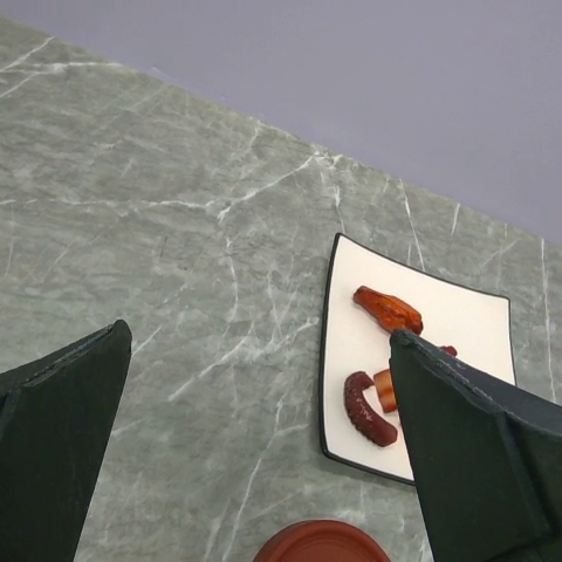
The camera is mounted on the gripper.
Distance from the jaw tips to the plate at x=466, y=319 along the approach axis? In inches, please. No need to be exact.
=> That'd be 7 inches.
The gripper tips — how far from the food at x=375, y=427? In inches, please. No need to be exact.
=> Around 9 inches to the food at x=375, y=427.
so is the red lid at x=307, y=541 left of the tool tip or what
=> no
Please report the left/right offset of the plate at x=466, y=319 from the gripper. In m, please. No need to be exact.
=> 0.20 meters to the right to line up with the plate at x=466, y=319.
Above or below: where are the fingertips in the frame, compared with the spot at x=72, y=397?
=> The fingertips appear above the spot at x=72, y=397 in the frame.
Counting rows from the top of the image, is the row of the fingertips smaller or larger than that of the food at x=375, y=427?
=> The row number is smaller for the fingertips.
